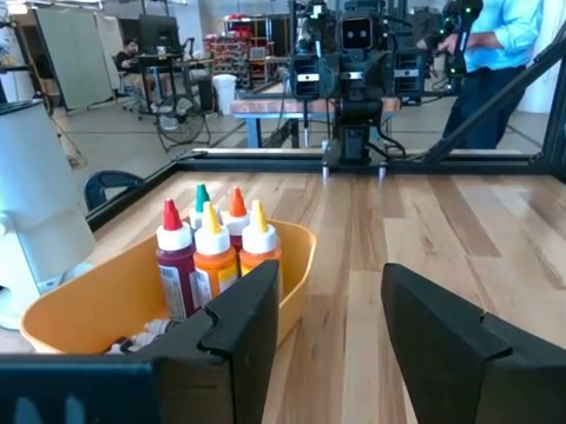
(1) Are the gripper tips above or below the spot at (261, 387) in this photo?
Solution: Above
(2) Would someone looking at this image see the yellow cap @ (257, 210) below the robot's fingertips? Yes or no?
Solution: No
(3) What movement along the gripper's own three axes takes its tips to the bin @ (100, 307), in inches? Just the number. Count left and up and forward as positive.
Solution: [+6.9, -4.7, +6.5]
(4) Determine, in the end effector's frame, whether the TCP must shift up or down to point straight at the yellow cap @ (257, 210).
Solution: down
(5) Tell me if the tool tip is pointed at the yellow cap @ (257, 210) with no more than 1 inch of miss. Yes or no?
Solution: No
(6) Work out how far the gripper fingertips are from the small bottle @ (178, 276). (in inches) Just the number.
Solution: 9.7
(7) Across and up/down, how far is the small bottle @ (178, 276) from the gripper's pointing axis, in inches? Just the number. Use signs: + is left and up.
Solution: [+4.6, -4.1]
